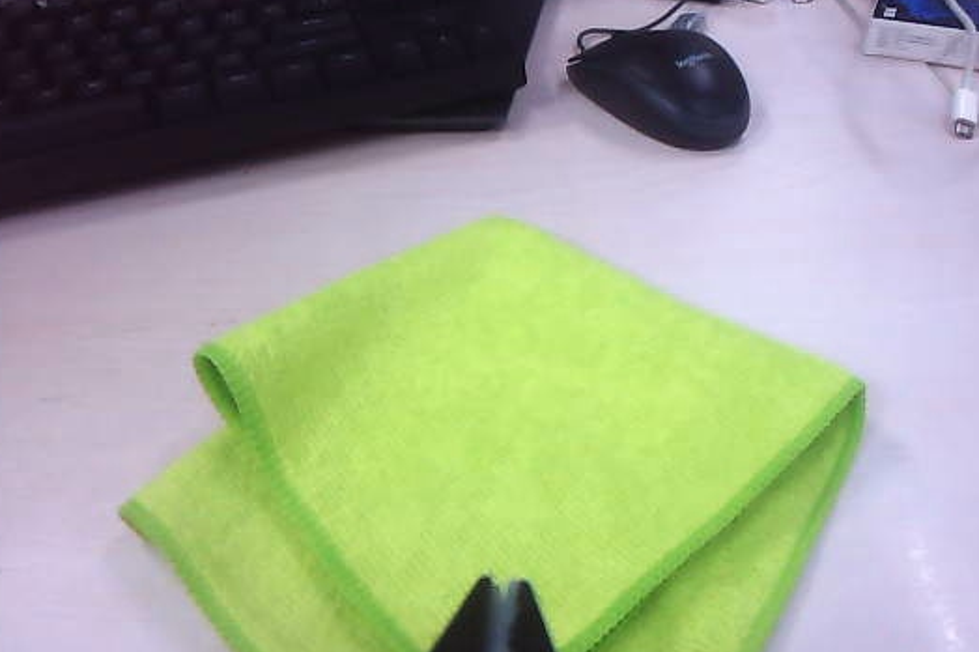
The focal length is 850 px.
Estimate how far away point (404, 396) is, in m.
0.26
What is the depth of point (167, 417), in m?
0.28
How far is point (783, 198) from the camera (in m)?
0.37
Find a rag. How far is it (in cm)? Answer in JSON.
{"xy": [516, 443], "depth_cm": 24.5}
